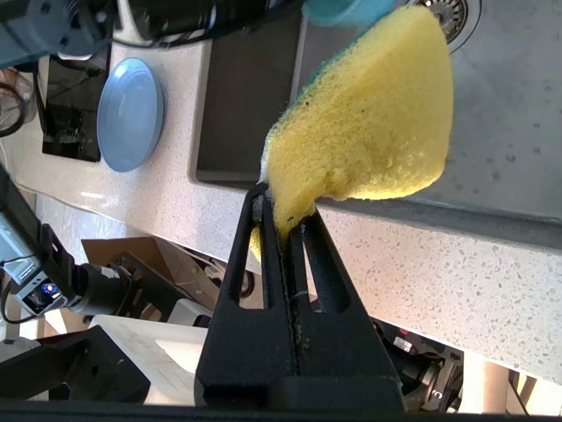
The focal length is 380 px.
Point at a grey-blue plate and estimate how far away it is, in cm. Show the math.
Pixel: (130, 109)
Edges: (125, 171), (135, 58)
Apparent size = sqrt((135 - 125)**2 + (171 - 58)**2) = 113 px
Real size ~ 19.6 cm
Depth = focal length * real size / apparent size = 380 * 19.6 / 113 = 65.9 cm
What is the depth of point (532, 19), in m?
0.454
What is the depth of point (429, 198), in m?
0.537
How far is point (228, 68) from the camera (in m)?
0.619
